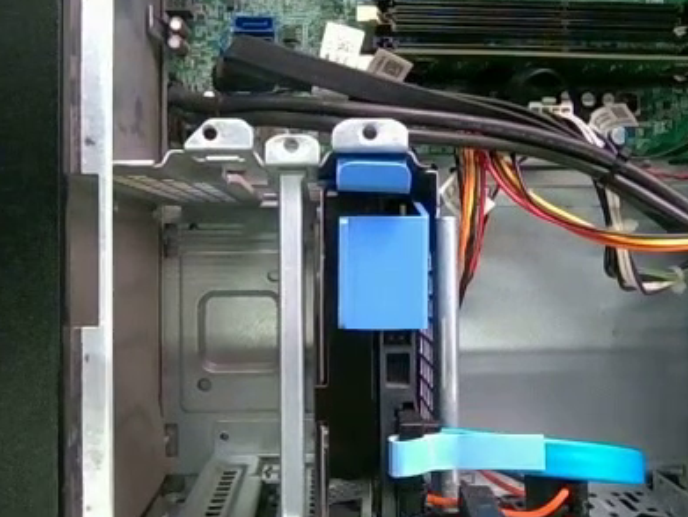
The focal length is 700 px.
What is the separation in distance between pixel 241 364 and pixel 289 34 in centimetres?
14.5

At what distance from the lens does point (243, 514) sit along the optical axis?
0.244 m

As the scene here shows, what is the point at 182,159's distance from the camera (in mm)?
164

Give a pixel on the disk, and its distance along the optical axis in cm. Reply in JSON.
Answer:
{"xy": [380, 338], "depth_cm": 16.3}

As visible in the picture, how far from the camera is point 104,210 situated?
0.148 meters

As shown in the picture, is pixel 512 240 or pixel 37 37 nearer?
pixel 37 37

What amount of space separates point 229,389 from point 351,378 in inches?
6.26

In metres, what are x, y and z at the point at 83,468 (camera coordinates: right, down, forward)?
(-0.054, 0.044, 0.147)

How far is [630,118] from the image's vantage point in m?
0.283

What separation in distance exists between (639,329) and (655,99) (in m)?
0.106

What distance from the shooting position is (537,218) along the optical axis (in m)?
0.319

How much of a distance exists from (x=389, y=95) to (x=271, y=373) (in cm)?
14.1

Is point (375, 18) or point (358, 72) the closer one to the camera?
point (358, 72)

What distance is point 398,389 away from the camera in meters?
0.164

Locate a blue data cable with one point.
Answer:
(512, 458)

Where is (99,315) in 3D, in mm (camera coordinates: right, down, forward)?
(-51, 12, 149)

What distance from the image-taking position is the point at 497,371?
1.042 feet

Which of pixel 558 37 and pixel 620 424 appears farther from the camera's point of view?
pixel 620 424

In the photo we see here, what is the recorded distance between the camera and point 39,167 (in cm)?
14.0
